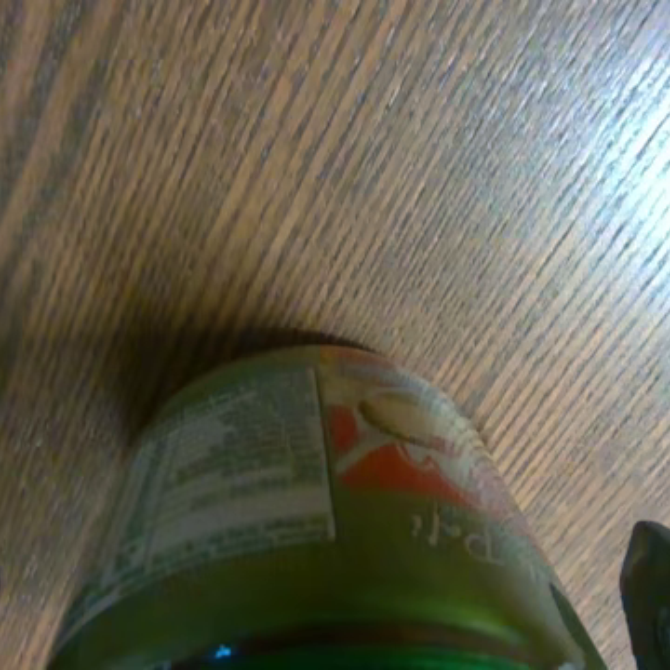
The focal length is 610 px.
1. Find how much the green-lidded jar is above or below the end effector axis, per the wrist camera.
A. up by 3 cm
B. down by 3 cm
A
